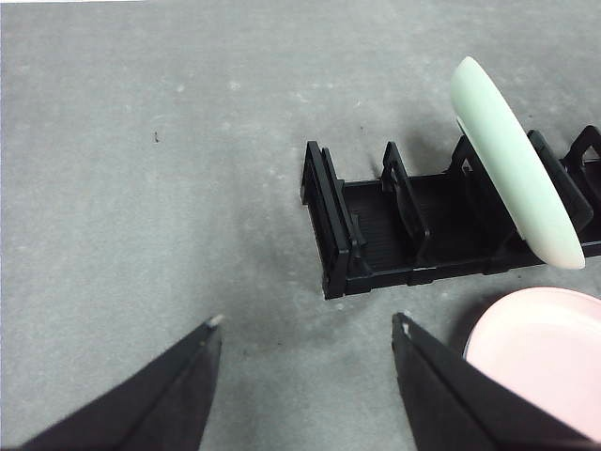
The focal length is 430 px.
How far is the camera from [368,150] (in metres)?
0.49

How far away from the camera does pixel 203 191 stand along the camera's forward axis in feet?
1.43

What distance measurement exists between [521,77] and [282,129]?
0.36 m

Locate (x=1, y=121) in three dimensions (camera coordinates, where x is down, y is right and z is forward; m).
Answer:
(-0.114, -0.335, 0.467)

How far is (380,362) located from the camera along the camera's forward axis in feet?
1.16

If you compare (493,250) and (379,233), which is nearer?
(493,250)

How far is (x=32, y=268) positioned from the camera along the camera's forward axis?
0.37m

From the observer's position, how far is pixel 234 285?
0.38 meters

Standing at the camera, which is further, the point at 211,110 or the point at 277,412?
the point at 211,110

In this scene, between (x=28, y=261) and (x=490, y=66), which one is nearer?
(x=28, y=261)

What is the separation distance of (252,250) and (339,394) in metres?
0.15

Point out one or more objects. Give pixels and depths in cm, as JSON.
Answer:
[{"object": "rack", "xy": [404, 226], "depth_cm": 40.6}, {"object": "green plate", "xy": [512, 178], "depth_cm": 29.7}]

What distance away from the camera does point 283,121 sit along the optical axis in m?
0.51

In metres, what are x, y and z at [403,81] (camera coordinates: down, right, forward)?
(-0.194, 0.128, 0.572)

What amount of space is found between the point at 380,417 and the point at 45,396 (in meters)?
0.25

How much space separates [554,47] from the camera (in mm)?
650

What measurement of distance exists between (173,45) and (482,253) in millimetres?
466

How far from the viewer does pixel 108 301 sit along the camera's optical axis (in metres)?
0.36
